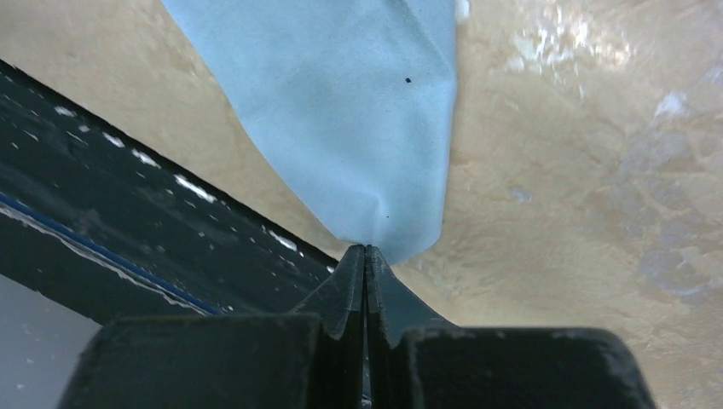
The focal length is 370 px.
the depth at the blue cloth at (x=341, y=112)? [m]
I'd estimate 0.131m.

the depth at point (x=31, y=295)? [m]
I'd estimate 0.195m.

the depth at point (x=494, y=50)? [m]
I'd estimate 0.119m.

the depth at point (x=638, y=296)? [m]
I'd estimate 0.156m.

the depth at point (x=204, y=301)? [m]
I'd estimate 0.184m.

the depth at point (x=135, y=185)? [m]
I'd estimate 0.158m.

